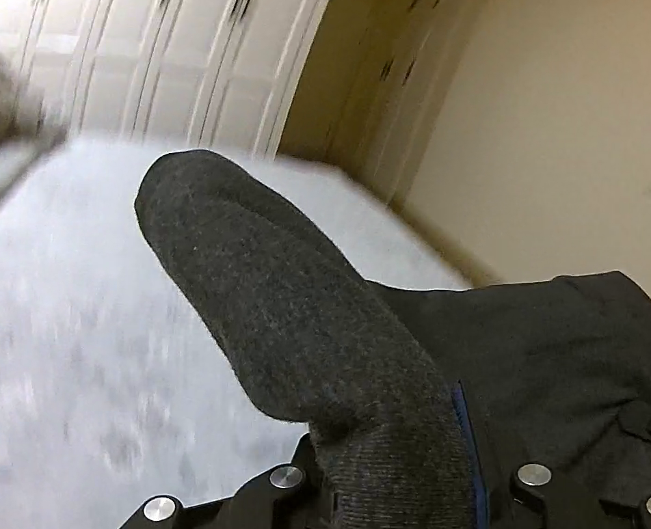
Q1. How far into the scene is the dark grey pants located at <302, 311>, counting from the camera?
A1. About 0.09 m.

Q2. Check whether the distance from the camera to pixel <351, 108> exceeds 3 m.
A2. Yep.

Q3. The pale bed located at <71, 322> is less than 0.3 m from camera, true?
A3. Nope.

Q4. What is the depth value of pixel <468, 143>?
A4. About 2.74 m.

Q5. Which is at less depth: pixel <370, 152> or pixel <86, 467>?
A5. Pixel <86, 467>.

Q6. From the camera's viewpoint, is pixel <107, 337> closer in than pixel <301, 117>?
A6. Yep.

